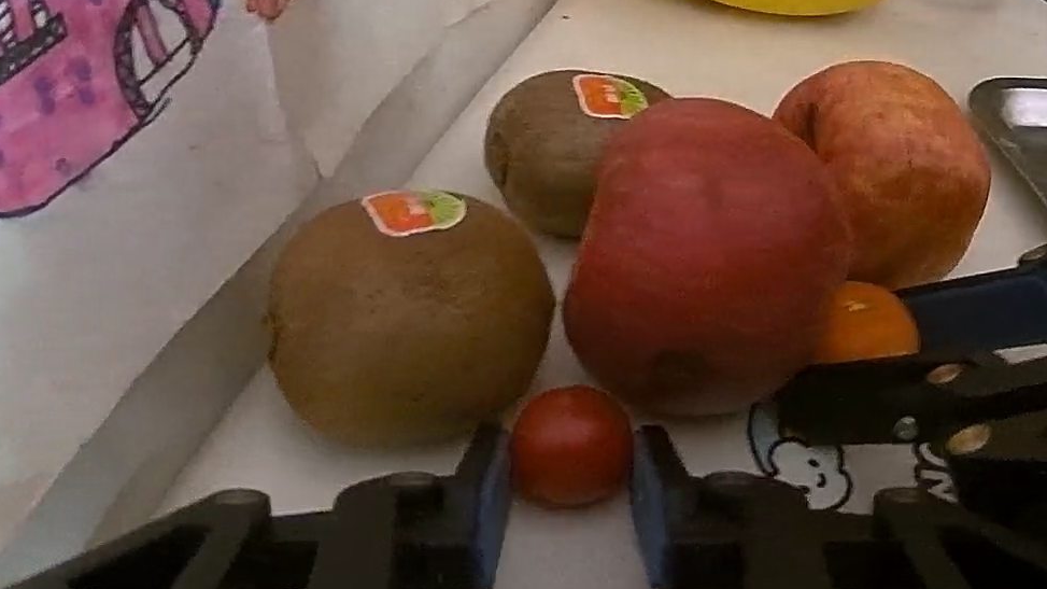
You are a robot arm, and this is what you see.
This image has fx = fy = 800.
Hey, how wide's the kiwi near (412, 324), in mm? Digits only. 61
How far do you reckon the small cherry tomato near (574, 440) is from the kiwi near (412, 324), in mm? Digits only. 39
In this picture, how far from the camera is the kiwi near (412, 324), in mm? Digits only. 155
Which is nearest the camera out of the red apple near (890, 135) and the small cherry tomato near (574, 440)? small cherry tomato
